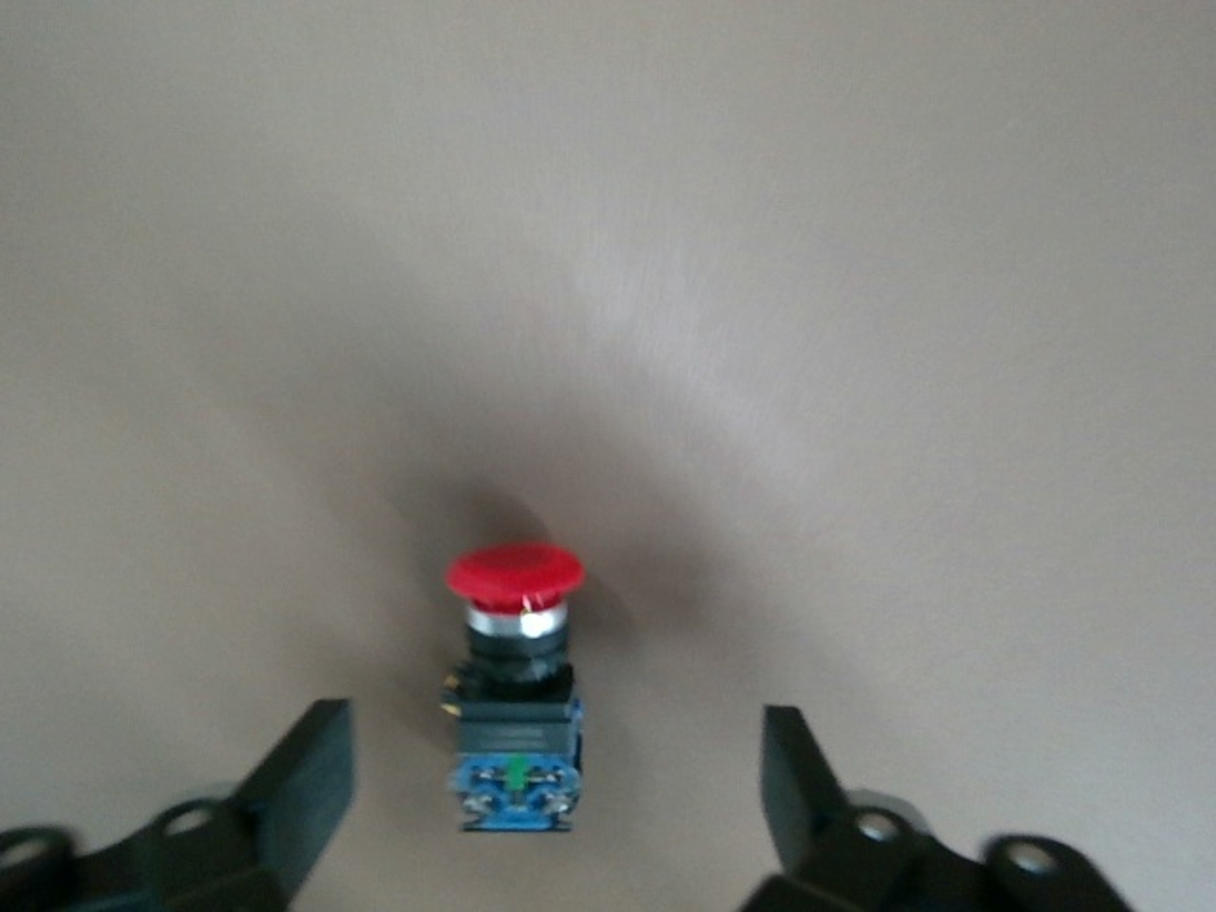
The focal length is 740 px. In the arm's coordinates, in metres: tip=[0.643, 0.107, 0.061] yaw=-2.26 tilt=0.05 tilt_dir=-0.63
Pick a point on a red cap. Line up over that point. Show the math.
Red cap: at (529, 574)
Going straight down, the gripper lands at: (577, 634)
Gap right in the image ≈ -0.012 m
Gap up in the image ≈ 0.025 m
Image right, in the arm's axes = (cos(yaw), sin(yaw)) = (cos(-2.26), sin(-2.26)) = (-0.636, -0.772)
Image up, in the arm's axes = (-sin(yaw), cos(yaw)) = (0.772, -0.636)
Move = gap right × image right + gap up × image up = -0.012 × (-0.636, -0.772) + 0.025 × (0.772, -0.636) = (0.027, -0.007) m
Goal = tip + move = (0.643, 0.107) + (0.027, -0.007) = (0.670, 0.100) m
Length of the move = √(0.027² + (-0.007)²) = 0.028 m
Lined up before moving (within 0.02 m)? 0.028 ≥ 0.02, so no
